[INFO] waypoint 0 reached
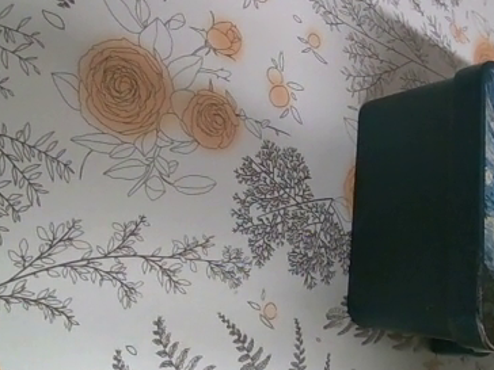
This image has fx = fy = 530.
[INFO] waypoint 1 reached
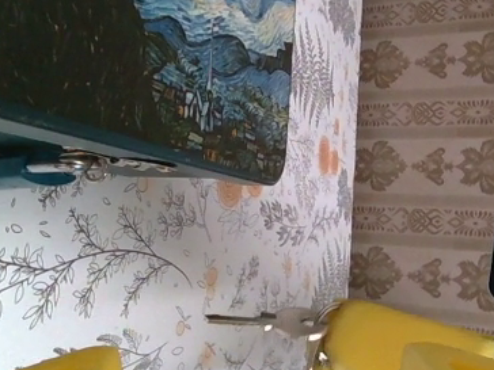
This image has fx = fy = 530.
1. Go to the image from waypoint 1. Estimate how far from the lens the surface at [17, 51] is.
9.8 cm
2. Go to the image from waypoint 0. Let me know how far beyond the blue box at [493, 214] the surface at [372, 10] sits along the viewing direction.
8.6 cm
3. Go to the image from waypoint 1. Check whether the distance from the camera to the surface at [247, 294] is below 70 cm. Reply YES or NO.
YES
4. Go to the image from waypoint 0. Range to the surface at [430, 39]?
34.4 cm
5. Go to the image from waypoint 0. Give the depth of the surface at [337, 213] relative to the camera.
27.4 cm
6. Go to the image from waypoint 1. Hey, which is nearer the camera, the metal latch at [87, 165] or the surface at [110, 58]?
the surface at [110, 58]
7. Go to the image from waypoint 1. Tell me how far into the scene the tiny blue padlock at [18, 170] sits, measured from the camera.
16.2 cm
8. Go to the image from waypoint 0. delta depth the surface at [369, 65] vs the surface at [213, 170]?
7.1 cm
